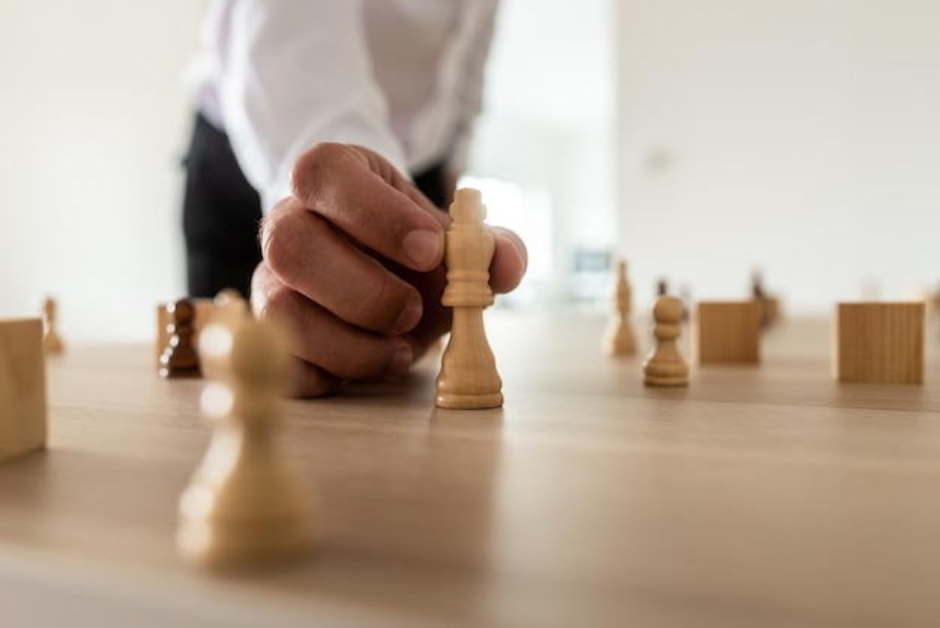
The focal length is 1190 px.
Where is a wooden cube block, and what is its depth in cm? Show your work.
Location: (880, 343)
Endpoints: (837, 344), (922, 340)
Apparent size = √((922 − 837)² + (344 − 340)²) = 85 px
True size ≈ 4.0 cm
Depth = focal length × true size / apparent size = 1190 × 4.0 / 85 = 56.0 cm
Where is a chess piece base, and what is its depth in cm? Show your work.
Location: (469, 401)
Endpoints: (434, 401), (502, 400)
Apparent size = √((502 − 434)² + (401 − 400)²) = 68 px
True size ≈ 2.6 cm
Depth = focal length × true size / apparent size = 1190 × 2.6 / 68 = 45.5 cm
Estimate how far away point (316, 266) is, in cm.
46.1
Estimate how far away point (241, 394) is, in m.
0.293
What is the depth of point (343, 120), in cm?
67.3
